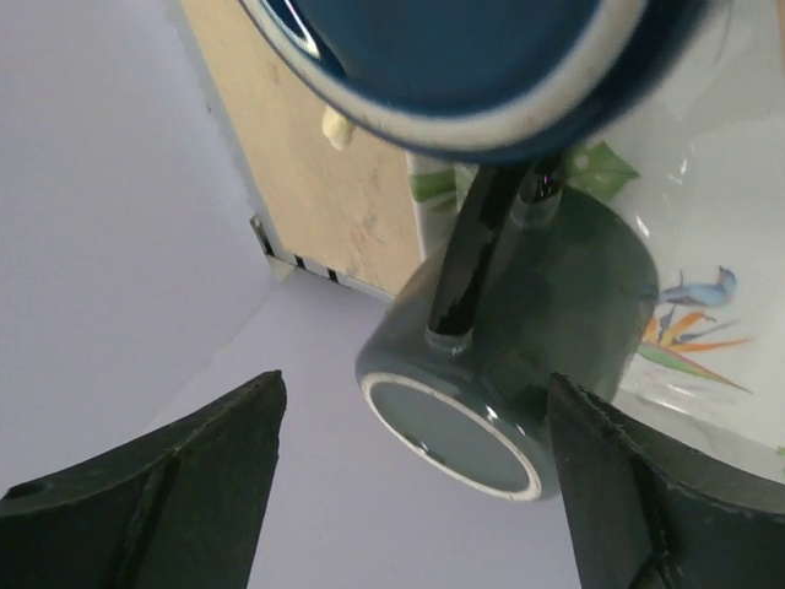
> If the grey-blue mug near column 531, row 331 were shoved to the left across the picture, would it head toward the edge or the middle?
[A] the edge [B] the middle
[B] the middle
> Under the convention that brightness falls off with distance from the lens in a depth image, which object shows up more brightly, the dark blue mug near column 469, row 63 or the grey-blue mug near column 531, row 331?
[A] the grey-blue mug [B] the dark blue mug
[B] the dark blue mug
